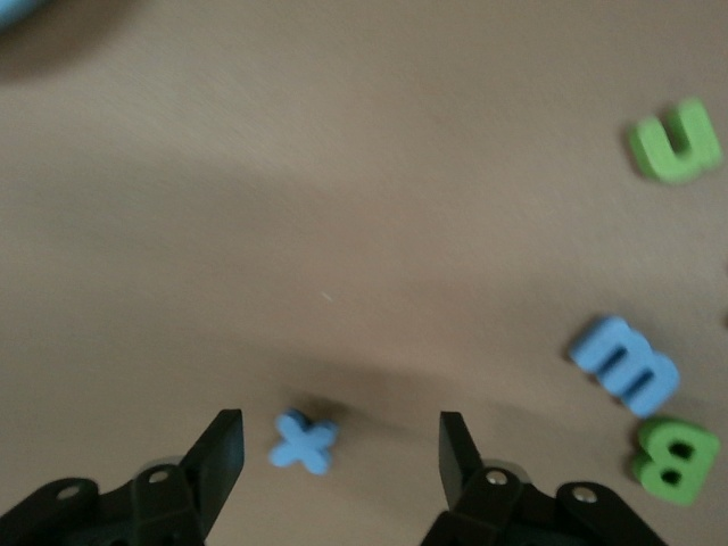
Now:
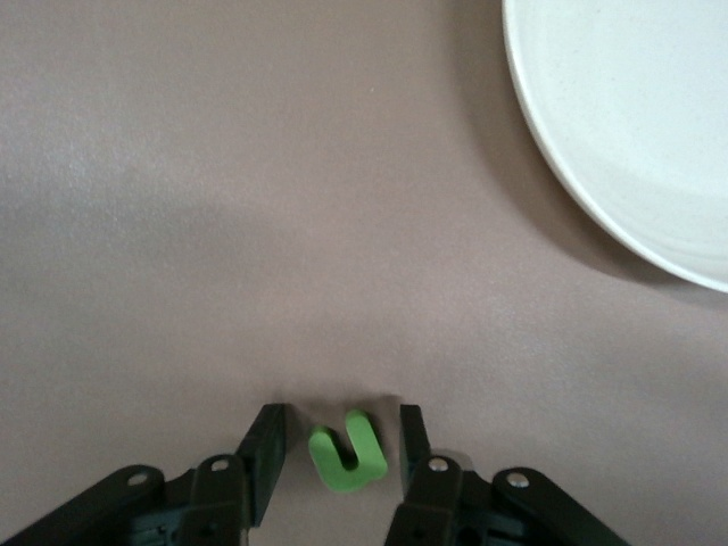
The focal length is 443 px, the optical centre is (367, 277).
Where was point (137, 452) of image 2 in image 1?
[470, 154]
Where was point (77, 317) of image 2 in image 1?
[415, 31]
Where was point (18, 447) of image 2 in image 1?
[372, 152]
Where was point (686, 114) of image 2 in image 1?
out of view
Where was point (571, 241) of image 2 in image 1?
out of view
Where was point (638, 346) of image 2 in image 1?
out of view
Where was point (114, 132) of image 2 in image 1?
out of view
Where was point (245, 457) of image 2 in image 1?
on the gripper
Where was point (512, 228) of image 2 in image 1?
out of view
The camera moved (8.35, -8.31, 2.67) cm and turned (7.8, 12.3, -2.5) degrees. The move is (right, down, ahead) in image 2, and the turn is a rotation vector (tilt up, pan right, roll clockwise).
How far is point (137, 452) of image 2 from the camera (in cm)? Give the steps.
Match in image 1: (470, 154)
Lens distortion: small
Corrected for the turn = (470, 154) rotated by (-7.8, -12.3, 2.5) degrees = (375, 222)
Disparity in x = 375 - 137 = 238 px
Pixels from centre = 375 - 367 = 8 px
Depth = (focal length · move right - pixels from centre · move ahead) / disparity = (443 · 8.35 - 8 · 2.67) / 238 = (3699.05 - 21.36) / 238 = 3677.69 / 238 = 15.5 cm
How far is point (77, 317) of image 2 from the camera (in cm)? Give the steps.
Match in image 1: (415, 31)
Lens distortion: small
Corrected for the turn = (415, 31) rotated by (-7.8, -12.3, 2.5) degrees = (328, 105)
Disparity in x = 328 - 77 = 251 px
Pixels from centre = 328 - 367 = -39 px
Depth = (focal length · move right - pixels from centre · move ahead) / disparity = (443 · 8.35 - (-39) · 2.67) / 251 = (3699.05 - (-104.13)) / 251 = 3803.18 / 251 = 15.2 cm
